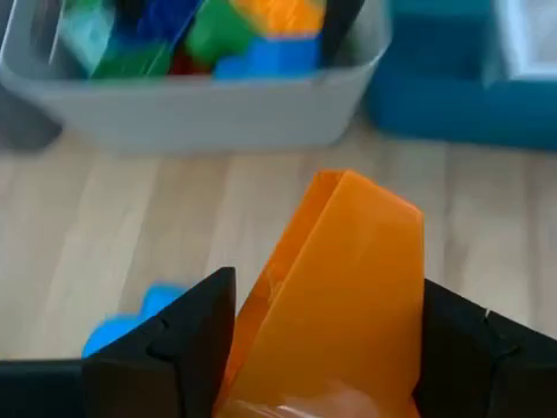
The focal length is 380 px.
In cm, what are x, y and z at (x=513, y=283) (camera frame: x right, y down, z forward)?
(13.6, 4.3, 21.8)

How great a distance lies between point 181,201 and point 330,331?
180 mm

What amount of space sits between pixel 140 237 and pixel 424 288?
0.19 metres

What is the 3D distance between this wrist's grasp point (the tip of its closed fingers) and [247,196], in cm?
13.9

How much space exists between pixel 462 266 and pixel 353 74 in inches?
5.12

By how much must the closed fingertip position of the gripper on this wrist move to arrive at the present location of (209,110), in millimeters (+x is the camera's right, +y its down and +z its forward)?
(-44, -72, 88)

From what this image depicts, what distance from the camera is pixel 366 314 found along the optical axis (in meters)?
0.08

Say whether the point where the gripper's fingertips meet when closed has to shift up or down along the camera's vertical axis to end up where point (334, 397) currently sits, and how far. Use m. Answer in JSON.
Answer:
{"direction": "down", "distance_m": 0.022}

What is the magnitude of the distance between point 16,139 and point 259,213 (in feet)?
0.54

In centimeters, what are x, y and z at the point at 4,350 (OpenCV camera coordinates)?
(-16.4, 8.4, 21.8)

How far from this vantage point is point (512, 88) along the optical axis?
0.19 metres

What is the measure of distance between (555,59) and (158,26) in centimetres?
21.7

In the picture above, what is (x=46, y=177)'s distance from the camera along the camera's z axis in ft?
0.83

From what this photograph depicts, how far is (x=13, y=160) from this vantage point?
0.851 feet

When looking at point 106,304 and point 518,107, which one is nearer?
point 518,107

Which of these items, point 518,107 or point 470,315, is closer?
point 470,315

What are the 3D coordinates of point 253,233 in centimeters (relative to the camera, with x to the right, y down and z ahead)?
(-1.6, 1.6, 23.5)

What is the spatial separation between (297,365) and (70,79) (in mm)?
238

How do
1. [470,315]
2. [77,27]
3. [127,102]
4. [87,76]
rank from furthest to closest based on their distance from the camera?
[87,76] > [77,27] > [127,102] > [470,315]

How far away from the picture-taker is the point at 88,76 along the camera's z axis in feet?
0.81

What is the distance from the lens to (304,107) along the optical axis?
0.647ft

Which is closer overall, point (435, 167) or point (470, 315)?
point (470, 315)

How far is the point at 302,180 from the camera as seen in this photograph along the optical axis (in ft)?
0.80

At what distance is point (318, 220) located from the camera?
0.09 m

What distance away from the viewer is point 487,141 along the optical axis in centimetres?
23.7

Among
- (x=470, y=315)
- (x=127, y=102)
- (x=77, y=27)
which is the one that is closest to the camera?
(x=470, y=315)

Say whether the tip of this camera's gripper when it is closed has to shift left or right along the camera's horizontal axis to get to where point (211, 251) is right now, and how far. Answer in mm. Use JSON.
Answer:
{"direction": "left", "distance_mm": 49}
